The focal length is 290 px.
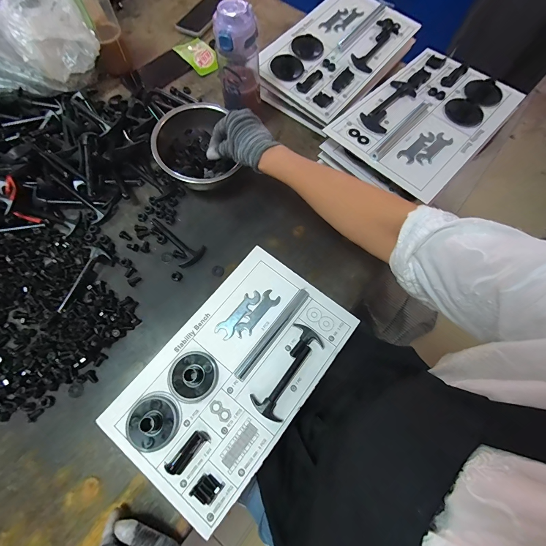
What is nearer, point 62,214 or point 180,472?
point 180,472

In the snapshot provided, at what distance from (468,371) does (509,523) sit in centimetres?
11.3

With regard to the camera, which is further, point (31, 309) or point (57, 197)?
point (57, 197)

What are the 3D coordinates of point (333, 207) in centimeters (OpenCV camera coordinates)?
(8.5, -9.2, 41.1)

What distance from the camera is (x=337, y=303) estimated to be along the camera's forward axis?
500mm

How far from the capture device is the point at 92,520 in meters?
0.394

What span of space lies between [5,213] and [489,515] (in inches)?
28.73

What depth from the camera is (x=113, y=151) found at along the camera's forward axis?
1.844ft

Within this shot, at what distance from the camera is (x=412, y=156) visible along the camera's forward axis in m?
0.522

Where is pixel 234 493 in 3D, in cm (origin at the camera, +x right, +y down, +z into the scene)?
(-5.3, 30.3, 40.2)

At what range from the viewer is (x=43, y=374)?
1.464 feet

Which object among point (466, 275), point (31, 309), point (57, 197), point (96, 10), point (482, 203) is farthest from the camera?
point (482, 203)

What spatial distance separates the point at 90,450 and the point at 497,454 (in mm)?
489

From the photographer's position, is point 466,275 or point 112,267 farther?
point 112,267

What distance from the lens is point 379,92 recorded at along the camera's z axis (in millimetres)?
585

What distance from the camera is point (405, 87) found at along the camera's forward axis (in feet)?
1.890

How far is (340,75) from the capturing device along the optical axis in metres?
0.638

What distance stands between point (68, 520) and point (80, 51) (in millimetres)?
830

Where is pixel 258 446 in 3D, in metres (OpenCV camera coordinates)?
(-0.020, 0.250, 0.423)

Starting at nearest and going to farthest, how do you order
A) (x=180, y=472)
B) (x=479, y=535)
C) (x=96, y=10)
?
(x=479, y=535) < (x=180, y=472) < (x=96, y=10)

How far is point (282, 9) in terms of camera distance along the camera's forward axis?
2.589ft

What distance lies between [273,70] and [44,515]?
862 mm

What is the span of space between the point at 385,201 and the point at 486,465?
29.0cm
